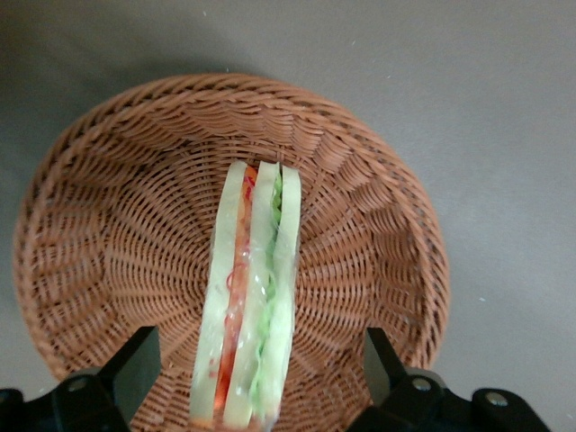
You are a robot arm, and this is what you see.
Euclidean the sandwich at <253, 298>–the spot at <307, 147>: 4.1 in
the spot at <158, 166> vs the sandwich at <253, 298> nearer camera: the sandwich at <253, 298>
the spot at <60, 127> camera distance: 10.2 in
